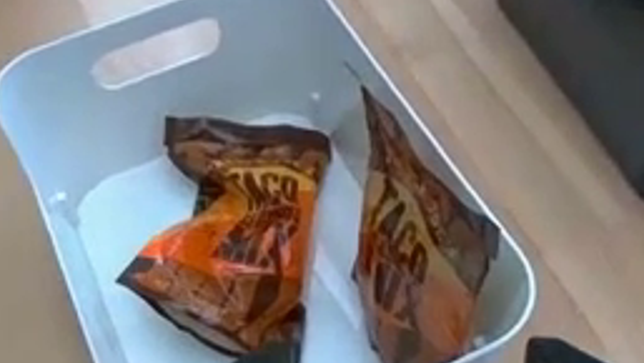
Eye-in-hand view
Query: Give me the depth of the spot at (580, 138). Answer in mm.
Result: Around 392 millimetres.
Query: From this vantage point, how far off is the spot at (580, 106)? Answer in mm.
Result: Around 396 millimetres.
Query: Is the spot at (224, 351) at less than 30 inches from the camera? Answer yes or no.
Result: Yes.
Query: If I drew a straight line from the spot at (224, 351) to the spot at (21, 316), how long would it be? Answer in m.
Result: Around 0.097 metres.
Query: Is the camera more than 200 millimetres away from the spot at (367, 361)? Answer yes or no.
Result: Yes.
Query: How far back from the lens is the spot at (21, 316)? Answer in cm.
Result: Around 34.9 centimetres.
